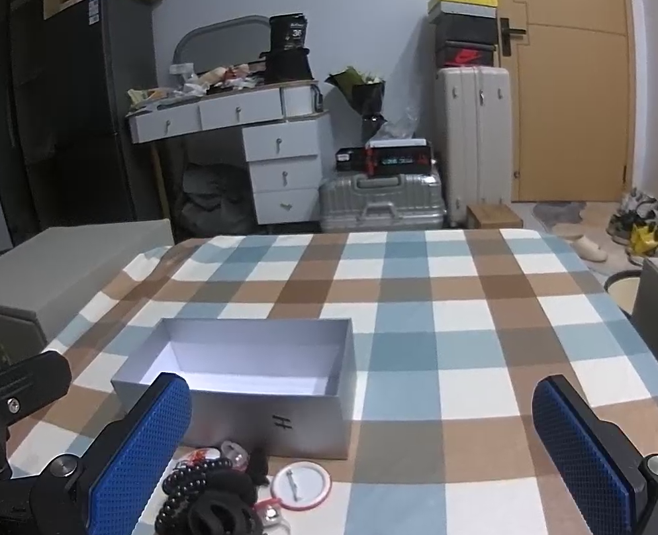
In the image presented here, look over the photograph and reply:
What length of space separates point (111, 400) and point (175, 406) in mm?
317

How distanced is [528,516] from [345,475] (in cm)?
12.7

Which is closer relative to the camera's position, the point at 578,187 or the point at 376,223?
the point at 376,223

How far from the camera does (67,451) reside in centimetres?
29.0

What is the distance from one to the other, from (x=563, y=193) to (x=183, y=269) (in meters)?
2.13

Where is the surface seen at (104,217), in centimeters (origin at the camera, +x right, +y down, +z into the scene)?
(-123.5, -26.4, 198.2)

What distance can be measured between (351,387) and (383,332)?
122 mm

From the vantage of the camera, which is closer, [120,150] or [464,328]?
[464,328]

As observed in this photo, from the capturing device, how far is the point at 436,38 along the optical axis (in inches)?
65.86

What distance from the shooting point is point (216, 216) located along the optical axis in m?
1.98

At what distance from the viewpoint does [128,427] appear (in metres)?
0.08

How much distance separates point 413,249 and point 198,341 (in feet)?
1.18

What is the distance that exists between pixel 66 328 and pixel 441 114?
5.336 feet

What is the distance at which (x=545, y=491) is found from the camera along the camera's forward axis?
0.21 metres

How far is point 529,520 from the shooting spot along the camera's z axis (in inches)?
7.75

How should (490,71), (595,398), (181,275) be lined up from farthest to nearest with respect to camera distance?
(490,71), (181,275), (595,398)

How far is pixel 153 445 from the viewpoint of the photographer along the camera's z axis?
8.8 centimetres

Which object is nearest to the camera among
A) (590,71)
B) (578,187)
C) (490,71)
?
(490,71)

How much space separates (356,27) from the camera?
183.1cm

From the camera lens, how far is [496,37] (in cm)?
143.1

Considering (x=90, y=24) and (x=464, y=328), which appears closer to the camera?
(x=464, y=328)

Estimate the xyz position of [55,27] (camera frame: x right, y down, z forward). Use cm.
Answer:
(-152.2, -127.0, 155.7)

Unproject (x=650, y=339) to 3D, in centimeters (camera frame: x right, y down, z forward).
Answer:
(35.4, 8.3, 34.5)
